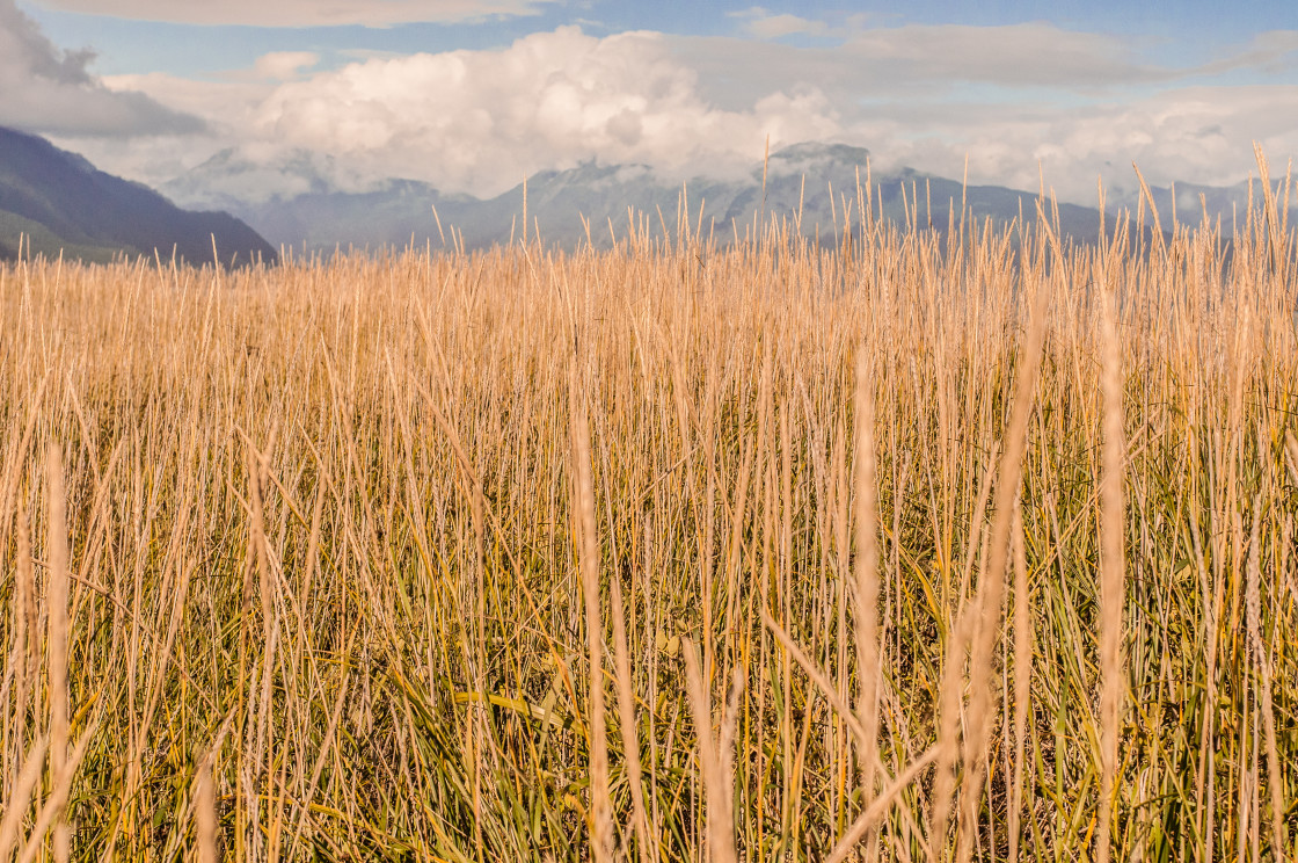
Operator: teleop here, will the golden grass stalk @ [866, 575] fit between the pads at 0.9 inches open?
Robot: Yes.
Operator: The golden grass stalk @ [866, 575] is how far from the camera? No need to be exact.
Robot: I'd estimate 0.56 meters.
